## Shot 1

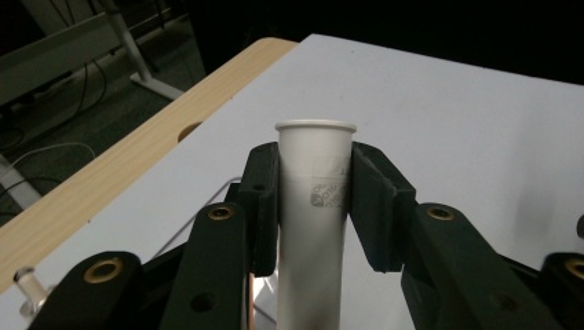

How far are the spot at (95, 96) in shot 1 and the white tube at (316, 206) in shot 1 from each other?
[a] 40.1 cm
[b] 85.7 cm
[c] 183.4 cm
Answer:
c
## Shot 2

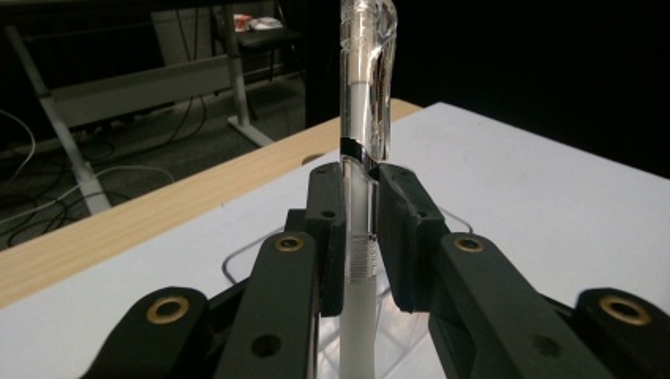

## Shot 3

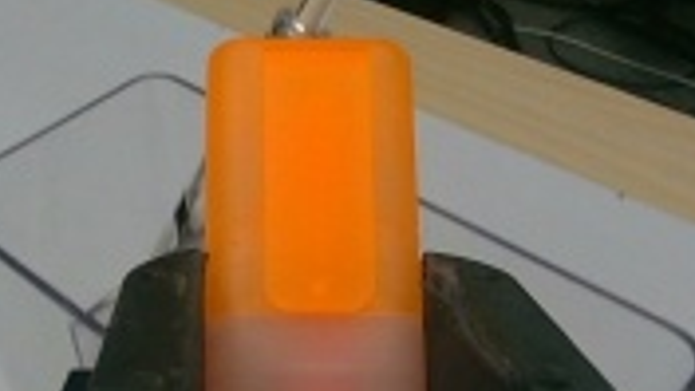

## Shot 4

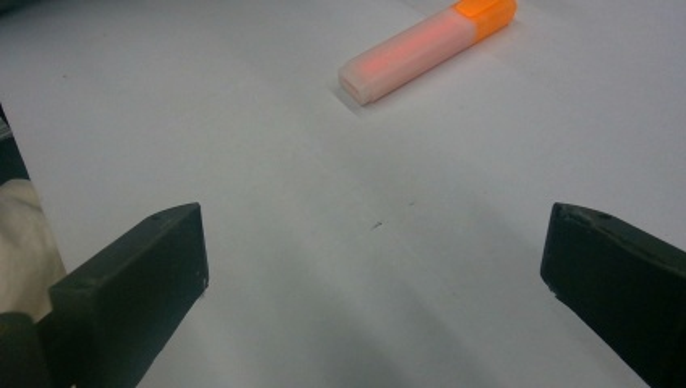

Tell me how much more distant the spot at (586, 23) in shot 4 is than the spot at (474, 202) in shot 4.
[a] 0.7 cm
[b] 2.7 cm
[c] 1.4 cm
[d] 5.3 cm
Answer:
d
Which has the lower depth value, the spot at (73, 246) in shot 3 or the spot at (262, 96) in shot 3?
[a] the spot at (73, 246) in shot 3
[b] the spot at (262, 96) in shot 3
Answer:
b
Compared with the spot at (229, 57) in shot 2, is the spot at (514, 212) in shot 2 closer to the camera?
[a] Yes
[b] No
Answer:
a
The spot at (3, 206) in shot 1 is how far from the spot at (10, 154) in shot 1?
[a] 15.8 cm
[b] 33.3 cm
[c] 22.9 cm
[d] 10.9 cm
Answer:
b
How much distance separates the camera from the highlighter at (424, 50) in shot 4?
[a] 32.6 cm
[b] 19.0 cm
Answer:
b
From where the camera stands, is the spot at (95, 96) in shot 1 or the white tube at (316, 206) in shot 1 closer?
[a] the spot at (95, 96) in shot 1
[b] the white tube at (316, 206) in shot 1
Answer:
b
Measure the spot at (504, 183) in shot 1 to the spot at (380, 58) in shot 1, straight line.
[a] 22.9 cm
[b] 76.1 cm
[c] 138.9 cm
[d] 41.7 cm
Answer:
a
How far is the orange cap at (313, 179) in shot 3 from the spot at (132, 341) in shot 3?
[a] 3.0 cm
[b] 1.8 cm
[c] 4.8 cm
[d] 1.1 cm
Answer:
a
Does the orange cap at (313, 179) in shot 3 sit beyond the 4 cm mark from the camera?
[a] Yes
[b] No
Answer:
a
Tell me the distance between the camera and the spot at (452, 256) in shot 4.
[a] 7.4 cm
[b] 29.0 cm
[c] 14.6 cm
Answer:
c
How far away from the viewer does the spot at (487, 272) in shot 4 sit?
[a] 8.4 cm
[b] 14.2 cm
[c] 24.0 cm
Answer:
b
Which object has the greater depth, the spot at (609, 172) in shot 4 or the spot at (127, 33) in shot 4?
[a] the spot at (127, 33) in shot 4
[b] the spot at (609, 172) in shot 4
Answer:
a
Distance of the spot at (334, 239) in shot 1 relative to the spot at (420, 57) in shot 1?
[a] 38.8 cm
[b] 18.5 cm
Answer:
a
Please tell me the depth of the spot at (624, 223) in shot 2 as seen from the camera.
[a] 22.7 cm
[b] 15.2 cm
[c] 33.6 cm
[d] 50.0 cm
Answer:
c
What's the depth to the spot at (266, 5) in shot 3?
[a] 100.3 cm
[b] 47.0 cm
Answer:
b
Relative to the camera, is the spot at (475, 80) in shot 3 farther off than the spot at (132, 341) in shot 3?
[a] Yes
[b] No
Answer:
a
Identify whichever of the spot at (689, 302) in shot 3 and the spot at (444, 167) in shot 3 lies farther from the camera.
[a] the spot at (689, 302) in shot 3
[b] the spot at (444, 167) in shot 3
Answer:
b
